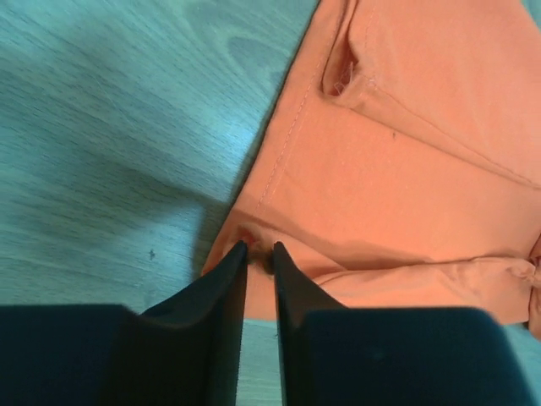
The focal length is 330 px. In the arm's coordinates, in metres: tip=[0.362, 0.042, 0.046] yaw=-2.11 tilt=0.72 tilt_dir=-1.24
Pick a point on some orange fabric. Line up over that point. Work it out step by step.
Orange fabric: at (395, 178)
Spot straight below the gripper: (233, 220)
Gap right in the picture ≈ 0.120 m
Gap up in the picture ≈ 0.006 m
Picture right, in the arm's axes = (cos(yaw), sin(yaw)) = (cos(-2.11), sin(-2.11)) = (-0.513, -0.858)
Picture up, in the arm's axes = (-sin(yaw), cos(yaw)) = (0.858, -0.513)
Move = gap right * picture right + gap up * picture up = 0.120 * (-0.513, -0.858) + 0.006 * (0.858, -0.513) = (-0.056, -0.106) m
Goal = tip + move = (0.362, 0.042) + (-0.056, -0.106) = (0.306, -0.064) m
Distance to move = sqrt((-0.056)^2 + (-0.106)^2) = 0.120 m
Lined up already (within 0.02 m)? 0.120 >= 0.02, so no
